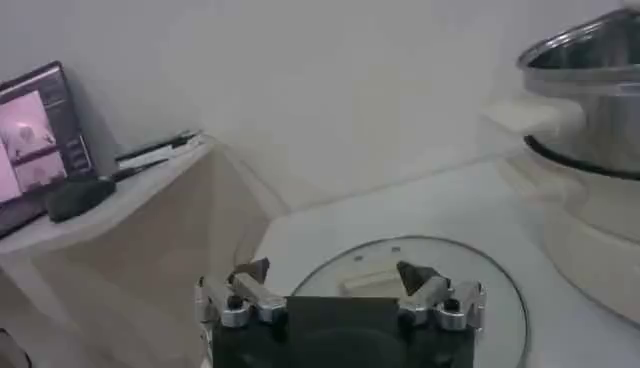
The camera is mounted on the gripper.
**Question:** what is distance between the surface at (125, 33) and the surface at (77, 202)
No need to be exact.
**Answer:** roughly 39 centimeters

**Question:** distance from the surface at (316, 181) to the surface at (577, 301)? No need to be exact.
**Answer:** roughly 48 centimeters

**Question:** what is distance of the surface at (77, 202) to the camera
No need to be exact.
**Answer:** roughly 45 centimeters

**Question:** Compute the depth of the surface at (374, 122) in camera coordinates. No need to be exact.
**Answer:** roughly 64 centimeters

**Question:** Could you estimate how far the surface at (258, 167) is from the camera? No need to be exact.
**Answer:** roughly 71 centimeters

**Question:** camera to the surface at (577, 301) distance pls
No need to be exact.
**Answer:** roughly 32 centimeters

**Question:** The surface at (83, 60) is how far from the surface at (374, 122)? No need to be exact.
**Answer:** roughly 62 centimeters

